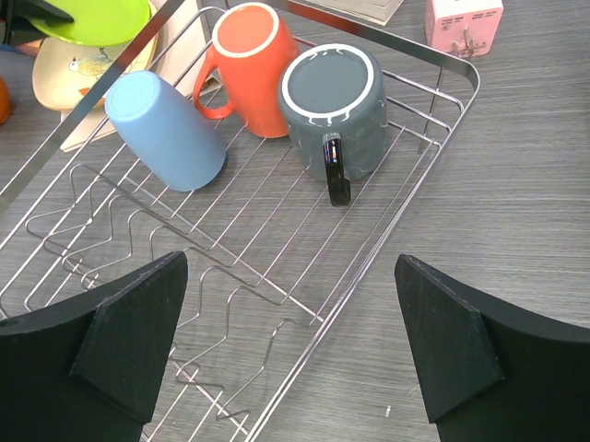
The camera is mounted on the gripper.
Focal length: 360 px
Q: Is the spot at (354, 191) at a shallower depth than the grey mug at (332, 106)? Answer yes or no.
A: no
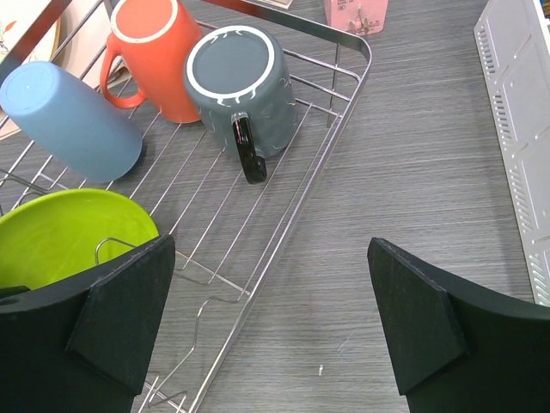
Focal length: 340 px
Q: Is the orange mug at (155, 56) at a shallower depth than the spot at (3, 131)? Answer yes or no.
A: yes
